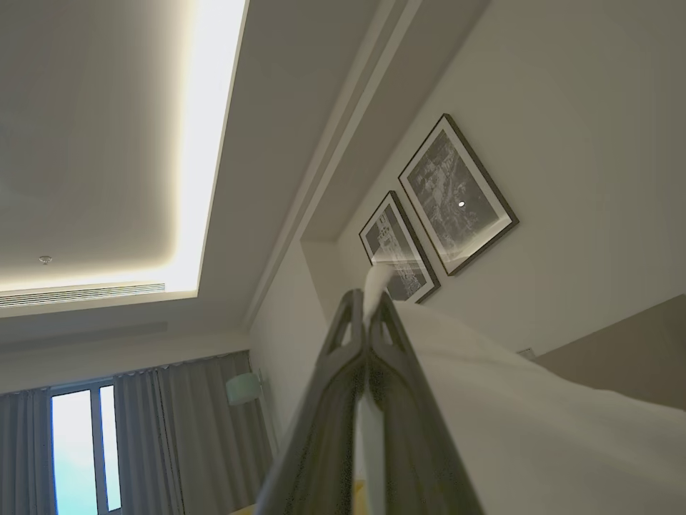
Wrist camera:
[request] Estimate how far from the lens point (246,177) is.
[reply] 208.3 cm
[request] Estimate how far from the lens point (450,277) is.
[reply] 160.1 cm
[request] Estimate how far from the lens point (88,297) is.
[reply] 266.1 cm
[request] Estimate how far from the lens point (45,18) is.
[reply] 132.1 cm
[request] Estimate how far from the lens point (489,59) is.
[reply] 140.2 cm
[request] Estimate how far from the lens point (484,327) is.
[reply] 144.5 cm
